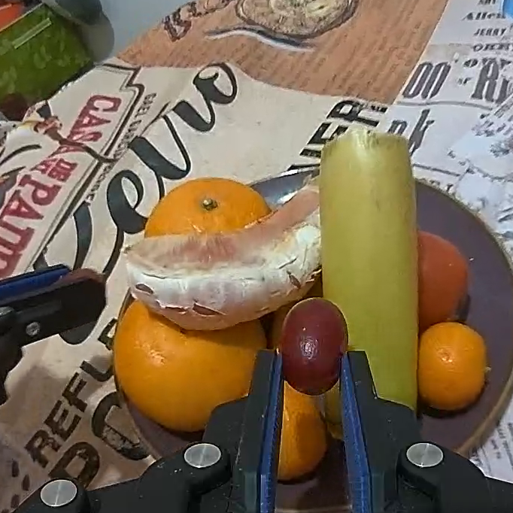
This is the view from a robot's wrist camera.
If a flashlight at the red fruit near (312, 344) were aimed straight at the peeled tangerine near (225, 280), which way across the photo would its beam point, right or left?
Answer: Left
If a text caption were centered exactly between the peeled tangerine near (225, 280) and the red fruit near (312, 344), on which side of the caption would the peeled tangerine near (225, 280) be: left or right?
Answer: Left
